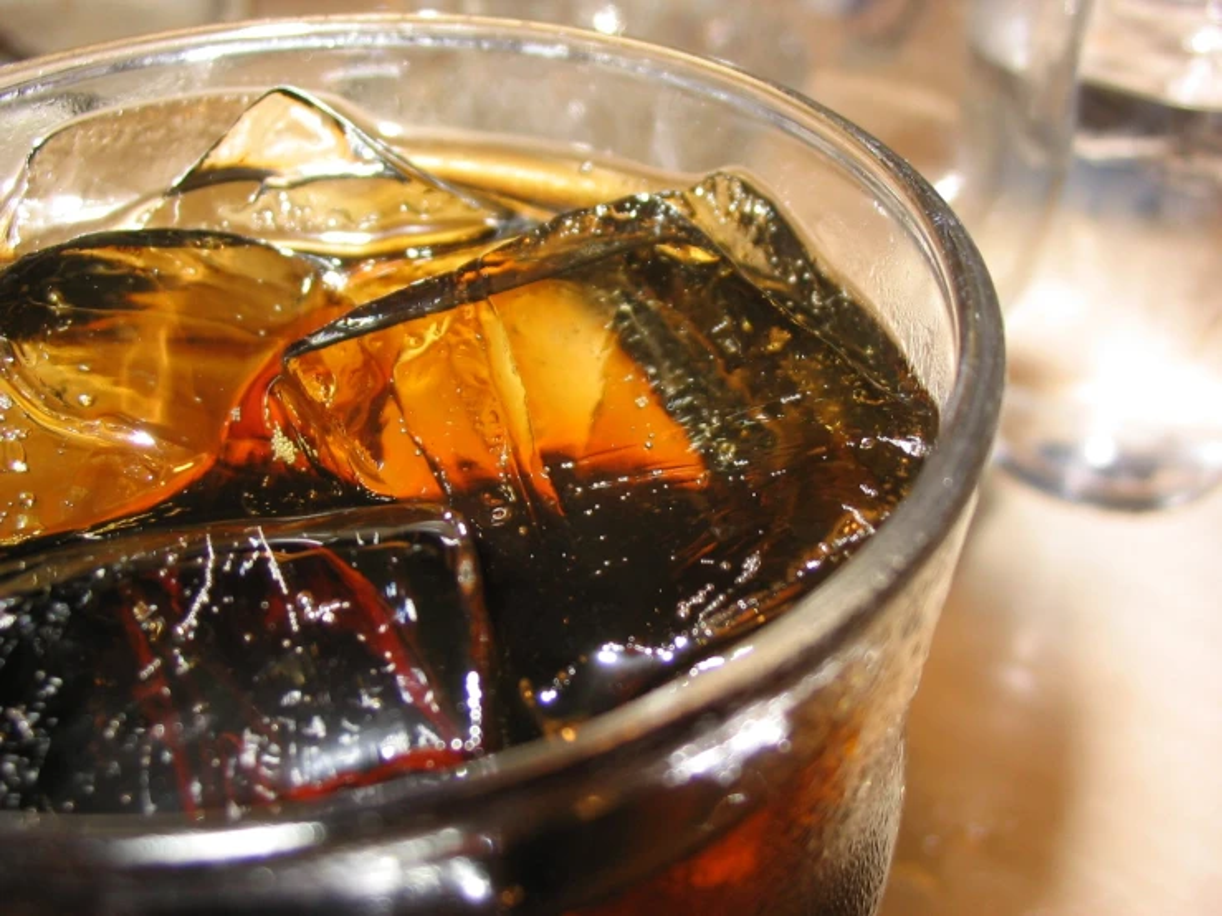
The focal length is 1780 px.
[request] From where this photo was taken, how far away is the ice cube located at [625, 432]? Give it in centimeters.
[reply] Roughly 10.5 cm.
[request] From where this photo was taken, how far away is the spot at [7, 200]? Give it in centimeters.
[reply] Roughly 13.0 cm.
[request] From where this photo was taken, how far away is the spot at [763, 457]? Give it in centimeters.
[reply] Roughly 10.2 cm.
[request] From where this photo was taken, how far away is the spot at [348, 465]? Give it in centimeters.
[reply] Roughly 10.6 cm.
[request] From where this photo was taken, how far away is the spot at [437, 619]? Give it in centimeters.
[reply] Roughly 9.0 cm.
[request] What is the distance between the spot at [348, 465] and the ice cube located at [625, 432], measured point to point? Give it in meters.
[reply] 0.017 m or so.
